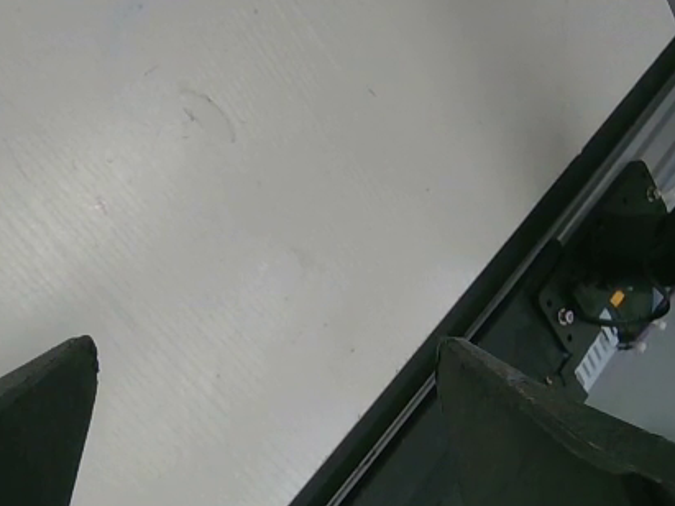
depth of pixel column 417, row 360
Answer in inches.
19.1

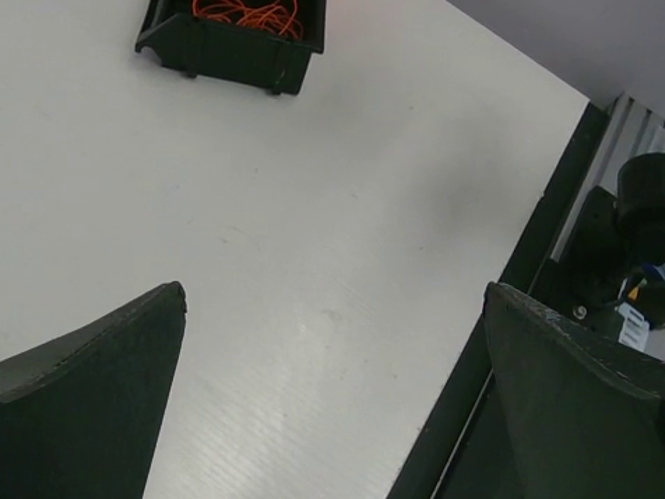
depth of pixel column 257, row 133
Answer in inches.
21.9

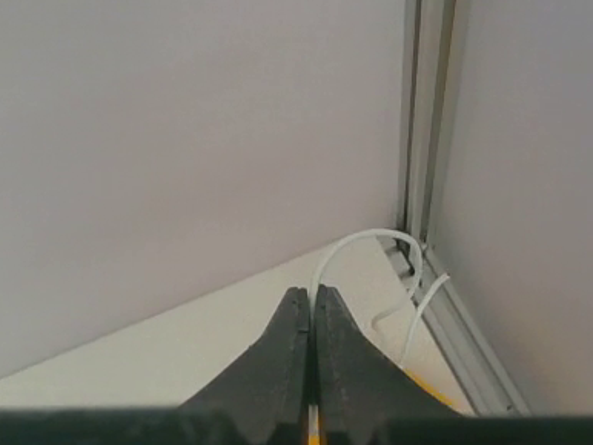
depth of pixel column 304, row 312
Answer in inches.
4.9

